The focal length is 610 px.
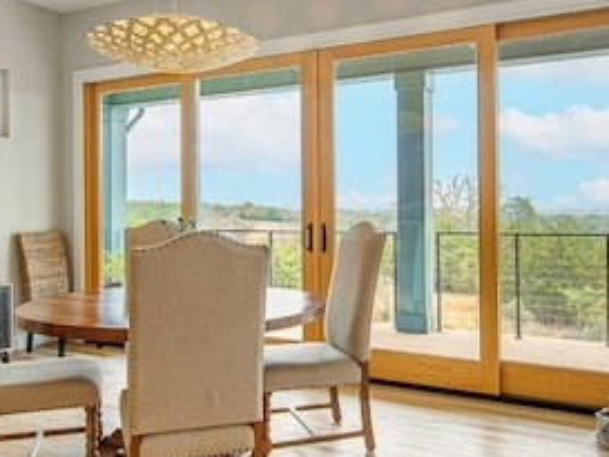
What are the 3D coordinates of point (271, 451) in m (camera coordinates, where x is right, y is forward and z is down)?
(-0.16, 2.93, 1.05)

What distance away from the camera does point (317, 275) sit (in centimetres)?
429

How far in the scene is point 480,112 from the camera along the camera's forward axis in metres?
3.72

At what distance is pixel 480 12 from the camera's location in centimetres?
364

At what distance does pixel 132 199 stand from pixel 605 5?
3.78 meters

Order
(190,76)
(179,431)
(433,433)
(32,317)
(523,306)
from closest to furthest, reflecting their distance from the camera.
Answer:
(179,431) < (32,317) < (433,433) < (523,306) < (190,76)

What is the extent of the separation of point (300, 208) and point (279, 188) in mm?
238

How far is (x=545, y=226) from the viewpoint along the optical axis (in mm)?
3709

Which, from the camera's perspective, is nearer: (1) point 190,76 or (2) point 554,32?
(2) point 554,32

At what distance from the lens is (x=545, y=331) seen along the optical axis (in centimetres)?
386

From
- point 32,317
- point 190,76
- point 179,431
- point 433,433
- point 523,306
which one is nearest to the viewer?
point 179,431

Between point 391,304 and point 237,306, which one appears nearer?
point 237,306

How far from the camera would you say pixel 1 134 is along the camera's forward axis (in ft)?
16.1

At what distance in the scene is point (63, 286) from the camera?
530 centimetres

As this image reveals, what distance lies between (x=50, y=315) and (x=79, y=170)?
3040 mm

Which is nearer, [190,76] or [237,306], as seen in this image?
[237,306]

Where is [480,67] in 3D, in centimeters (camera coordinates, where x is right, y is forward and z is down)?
(107, 371, -98)

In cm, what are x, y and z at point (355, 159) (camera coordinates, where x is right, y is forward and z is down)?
(35, 417, -48)

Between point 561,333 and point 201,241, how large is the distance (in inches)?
108

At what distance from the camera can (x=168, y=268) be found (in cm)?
194

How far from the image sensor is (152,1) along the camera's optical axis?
15.9 ft

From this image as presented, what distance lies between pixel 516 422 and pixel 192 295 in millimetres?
2226

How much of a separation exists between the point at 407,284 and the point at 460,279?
365mm
